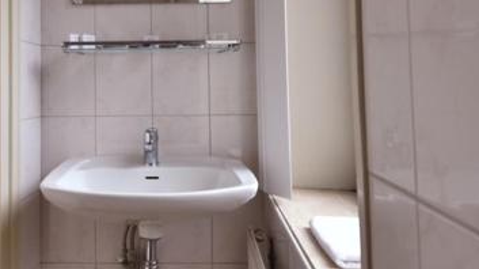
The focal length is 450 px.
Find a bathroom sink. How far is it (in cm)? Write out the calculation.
Position in the image: (149, 186)
Edge pixels: (41, 186), (255, 186)
Apparent size = 255 − 41 = 214 px
Real size ≈ 50.3 cm
Depth = focal length × real size ÷ apparent size = 450 × 50.3 ÷ 214 = 105.8 cm
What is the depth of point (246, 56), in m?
1.216
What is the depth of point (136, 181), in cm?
111.7
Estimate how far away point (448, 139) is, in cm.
37.7
